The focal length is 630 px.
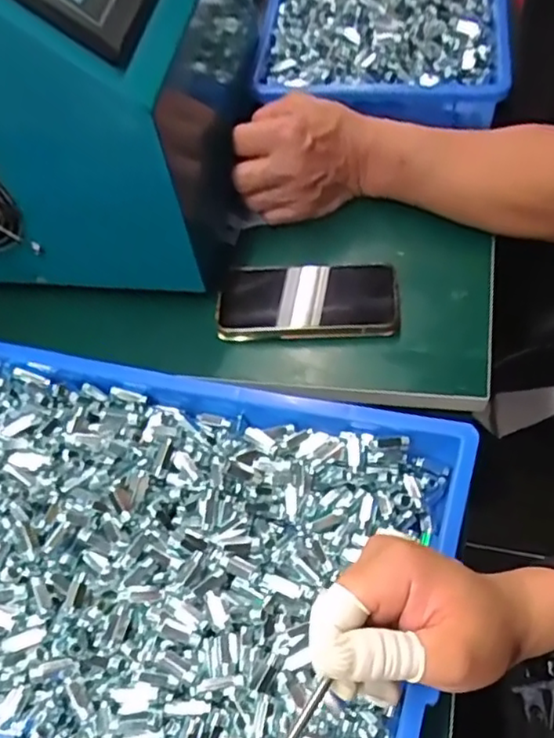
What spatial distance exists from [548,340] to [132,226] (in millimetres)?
457

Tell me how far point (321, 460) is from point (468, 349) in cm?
17.9

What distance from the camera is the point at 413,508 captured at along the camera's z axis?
410 mm

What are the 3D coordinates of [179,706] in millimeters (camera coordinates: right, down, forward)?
(-57, 199, 338)

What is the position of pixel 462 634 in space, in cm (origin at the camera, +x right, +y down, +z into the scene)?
(8.6, 12.2, 26.1)

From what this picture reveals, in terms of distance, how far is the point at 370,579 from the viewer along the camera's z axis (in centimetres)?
27.5

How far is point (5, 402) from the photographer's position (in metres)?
0.509

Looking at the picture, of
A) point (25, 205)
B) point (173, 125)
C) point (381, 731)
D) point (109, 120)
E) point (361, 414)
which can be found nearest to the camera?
point (381, 731)

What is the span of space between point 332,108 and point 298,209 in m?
0.086

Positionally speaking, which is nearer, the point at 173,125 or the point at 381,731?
the point at 381,731

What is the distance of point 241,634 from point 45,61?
37.8 centimetres

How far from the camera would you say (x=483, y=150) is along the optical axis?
23.04 inches

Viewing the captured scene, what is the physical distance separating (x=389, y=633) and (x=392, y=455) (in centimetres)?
18.1

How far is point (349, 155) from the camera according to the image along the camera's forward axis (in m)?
0.623

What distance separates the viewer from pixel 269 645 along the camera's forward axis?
357 mm

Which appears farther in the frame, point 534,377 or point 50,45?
point 534,377

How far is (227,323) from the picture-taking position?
22.15 inches

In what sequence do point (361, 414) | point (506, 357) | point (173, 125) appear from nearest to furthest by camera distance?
point (361, 414), point (173, 125), point (506, 357)

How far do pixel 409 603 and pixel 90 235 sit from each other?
1.362 ft

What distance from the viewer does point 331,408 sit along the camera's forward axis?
17.54 inches

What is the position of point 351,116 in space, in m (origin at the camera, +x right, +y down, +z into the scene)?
(0.073, -0.208, 0.631)

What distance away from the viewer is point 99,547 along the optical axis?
0.408 meters

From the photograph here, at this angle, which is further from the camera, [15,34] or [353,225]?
[353,225]
